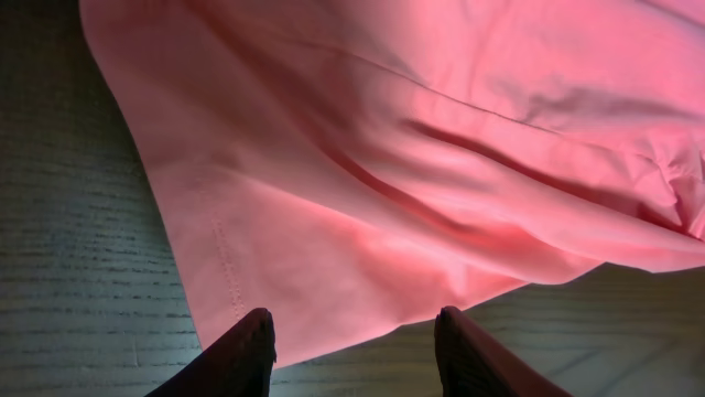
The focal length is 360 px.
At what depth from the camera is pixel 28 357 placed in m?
0.126

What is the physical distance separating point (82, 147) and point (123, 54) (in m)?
0.034

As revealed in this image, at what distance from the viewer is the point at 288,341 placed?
0.164m

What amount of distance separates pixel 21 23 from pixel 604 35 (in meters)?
0.260

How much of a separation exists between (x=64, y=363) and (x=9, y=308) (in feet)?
0.090

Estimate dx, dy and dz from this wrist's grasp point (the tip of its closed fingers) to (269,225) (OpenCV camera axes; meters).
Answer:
(-0.036, -0.023, 0.057)

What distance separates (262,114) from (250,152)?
0.016 m

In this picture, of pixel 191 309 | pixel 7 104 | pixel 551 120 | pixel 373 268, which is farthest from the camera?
pixel 551 120

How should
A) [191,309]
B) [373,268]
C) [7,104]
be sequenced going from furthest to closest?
[373,268], [191,309], [7,104]

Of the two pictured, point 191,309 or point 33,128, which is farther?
point 191,309

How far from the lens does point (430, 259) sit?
0.614 ft

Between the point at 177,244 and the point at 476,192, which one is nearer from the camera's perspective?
the point at 177,244

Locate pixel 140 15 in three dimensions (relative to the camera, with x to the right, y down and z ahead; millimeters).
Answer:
(-72, -61, 119)

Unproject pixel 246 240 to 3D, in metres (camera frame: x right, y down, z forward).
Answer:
(-0.046, 0.017, 0.149)

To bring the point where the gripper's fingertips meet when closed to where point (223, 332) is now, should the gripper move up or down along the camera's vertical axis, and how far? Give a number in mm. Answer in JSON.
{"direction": "down", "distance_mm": 23}

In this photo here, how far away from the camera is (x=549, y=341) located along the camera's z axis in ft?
0.800

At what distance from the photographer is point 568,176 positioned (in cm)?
21.2

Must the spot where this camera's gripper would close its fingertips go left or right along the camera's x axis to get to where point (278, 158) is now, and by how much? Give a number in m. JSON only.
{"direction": "left", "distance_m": 0.031}

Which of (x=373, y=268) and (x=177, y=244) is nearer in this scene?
(x=177, y=244)

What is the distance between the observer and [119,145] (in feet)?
0.404

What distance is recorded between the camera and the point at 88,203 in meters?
0.123

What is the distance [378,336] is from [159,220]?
4.62 inches

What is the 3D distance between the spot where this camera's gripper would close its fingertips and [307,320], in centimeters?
7.7

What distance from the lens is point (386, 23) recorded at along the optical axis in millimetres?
150

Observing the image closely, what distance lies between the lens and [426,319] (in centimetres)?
19.3

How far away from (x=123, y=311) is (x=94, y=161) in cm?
5.7

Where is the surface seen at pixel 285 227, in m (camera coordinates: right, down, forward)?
(-0.030, 0.012, 0.155)
